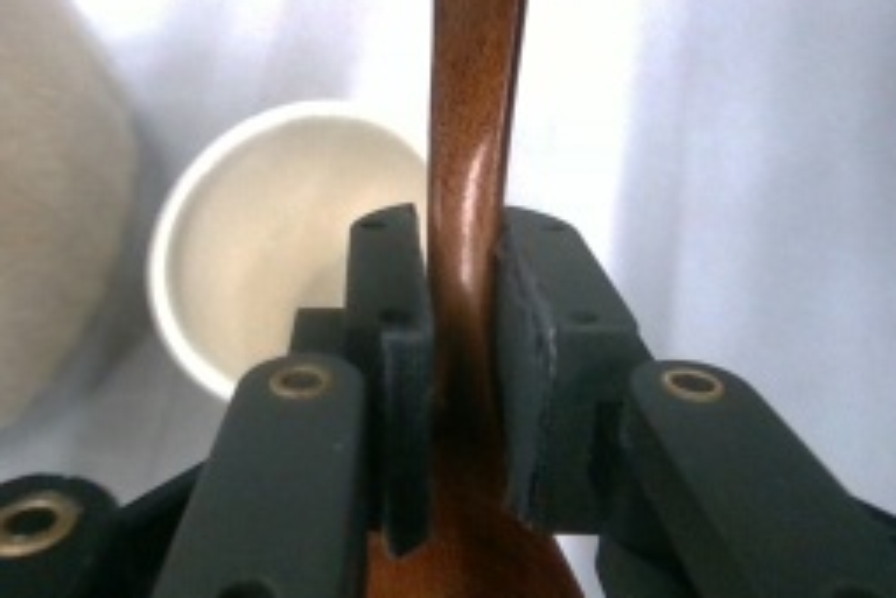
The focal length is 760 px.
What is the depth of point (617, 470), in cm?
8.3
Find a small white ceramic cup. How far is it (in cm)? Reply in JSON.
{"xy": [313, 166], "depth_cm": 16.2}
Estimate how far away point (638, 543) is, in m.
0.079
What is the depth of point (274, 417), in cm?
7.5
